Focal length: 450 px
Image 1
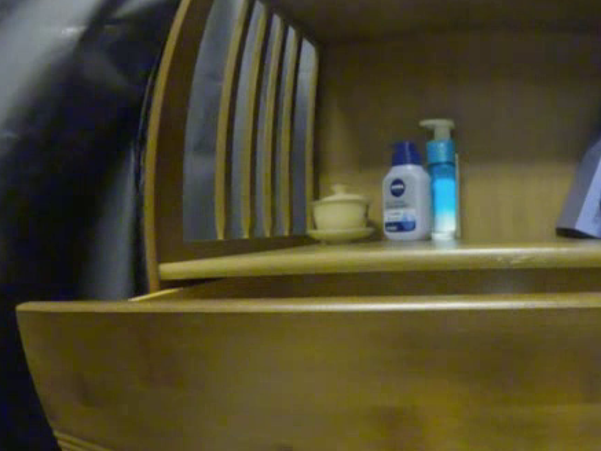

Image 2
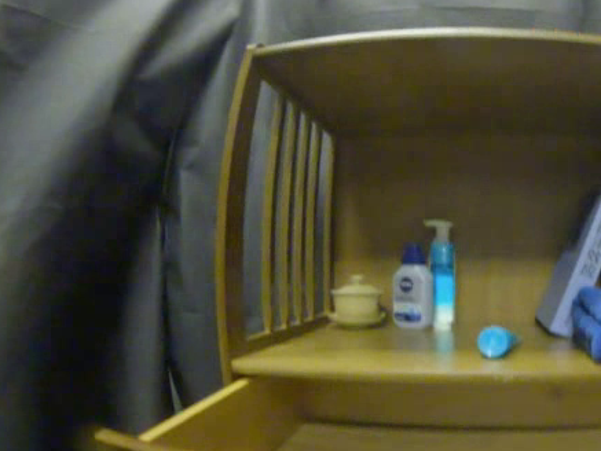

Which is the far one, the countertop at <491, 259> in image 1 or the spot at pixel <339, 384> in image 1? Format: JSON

{"result": "countertop at <491, 259> in image 1"}

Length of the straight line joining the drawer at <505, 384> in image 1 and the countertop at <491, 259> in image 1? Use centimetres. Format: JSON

{"result_cm": 14.2}

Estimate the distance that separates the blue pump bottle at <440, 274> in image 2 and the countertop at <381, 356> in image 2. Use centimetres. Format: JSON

{"result_cm": 23.5}

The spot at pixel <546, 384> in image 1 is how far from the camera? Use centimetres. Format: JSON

{"result_cm": 11.0}

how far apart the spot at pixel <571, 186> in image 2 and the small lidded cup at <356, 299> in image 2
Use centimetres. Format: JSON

{"result_cm": 39.1}

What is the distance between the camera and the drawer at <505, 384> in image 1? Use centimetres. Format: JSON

{"result_cm": 11.6}

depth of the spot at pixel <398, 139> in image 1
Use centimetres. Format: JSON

{"result_cm": 62.9}

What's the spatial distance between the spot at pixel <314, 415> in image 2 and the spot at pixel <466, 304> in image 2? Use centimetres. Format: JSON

{"result_cm": 31.3}

